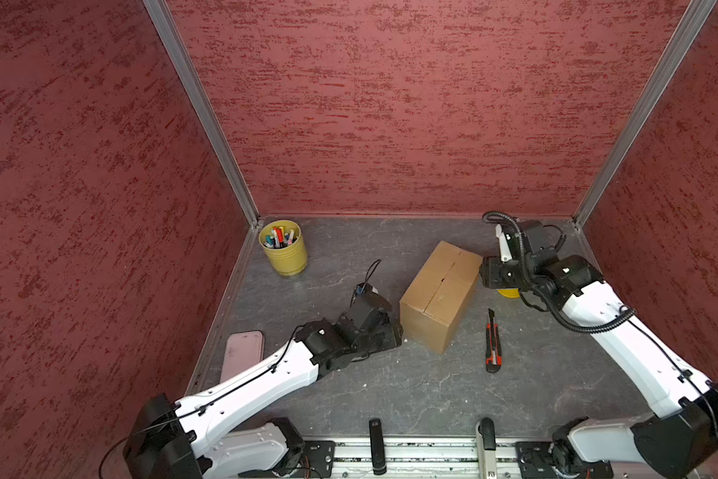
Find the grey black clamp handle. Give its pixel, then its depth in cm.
(485, 427), 74.9 cm
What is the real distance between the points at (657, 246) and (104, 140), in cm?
127.3
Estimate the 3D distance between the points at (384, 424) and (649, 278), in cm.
80.4
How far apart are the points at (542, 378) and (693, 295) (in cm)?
39.7
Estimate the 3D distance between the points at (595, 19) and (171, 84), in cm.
101.1
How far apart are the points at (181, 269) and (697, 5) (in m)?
1.348
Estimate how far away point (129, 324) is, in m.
0.704
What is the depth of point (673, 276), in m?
0.850
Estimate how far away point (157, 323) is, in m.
0.785
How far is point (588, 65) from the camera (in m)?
0.859
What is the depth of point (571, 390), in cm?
86.2
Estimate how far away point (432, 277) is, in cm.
87.8
